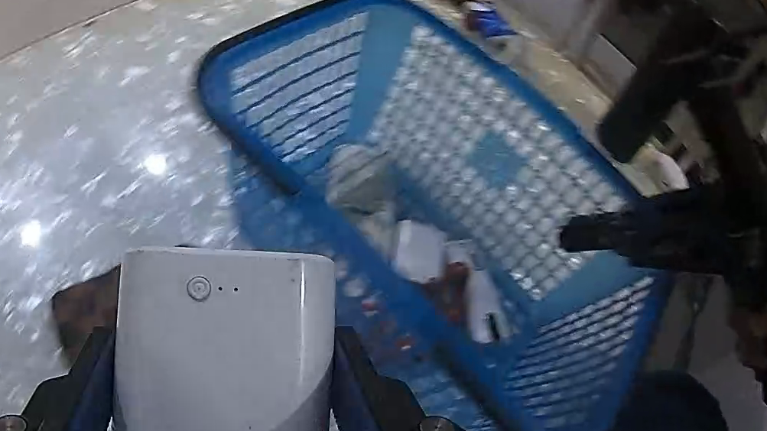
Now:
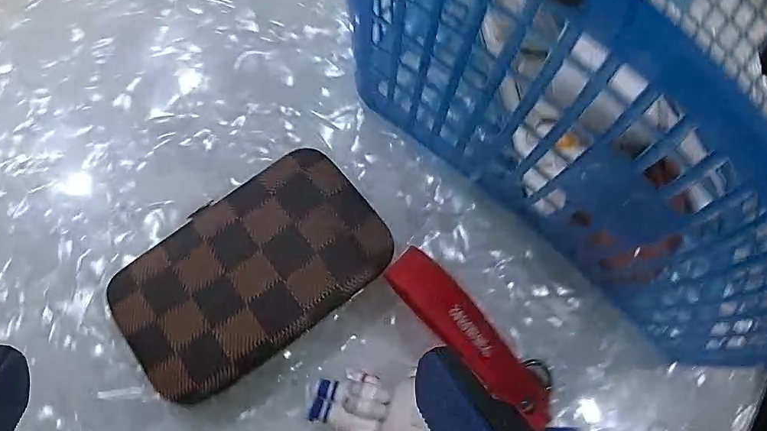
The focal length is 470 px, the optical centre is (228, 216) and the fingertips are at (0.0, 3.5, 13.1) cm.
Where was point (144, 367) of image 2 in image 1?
[64, 347]
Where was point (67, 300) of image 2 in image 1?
[23, 301]
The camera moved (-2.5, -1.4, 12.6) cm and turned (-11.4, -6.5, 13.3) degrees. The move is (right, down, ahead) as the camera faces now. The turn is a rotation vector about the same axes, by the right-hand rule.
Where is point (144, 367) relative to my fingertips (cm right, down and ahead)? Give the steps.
Same point in image 1: (64, 347)
Lens distortion: too large to triangulate
Depth by eye ≈ 17.2 cm
Right of the camera ≈ -3.2 cm
Down from the camera ≈ 5.8 cm
From the fingertips = (right, down, depth) − fingertips = (-3.2, 5.8, 17.2) − (0.0, 3.5, 13.1) = (-3.2, 2.3, 4.1) cm
Between the fingers? no
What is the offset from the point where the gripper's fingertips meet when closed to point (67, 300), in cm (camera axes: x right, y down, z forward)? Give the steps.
Same point in image 1: (23, 301)
Lens distortion: too large to triangulate
Depth by eye ≈ 20.6 cm
Right of the camera ≈ -7.4 cm
Down from the camera ≈ 3.9 cm
From the fingertips = (right, down, depth) − fingertips = (-7.4, 3.9, 20.6) − (0.0, 3.5, 13.1) = (-7.4, 0.4, 7.5) cm
Between the fingers? no
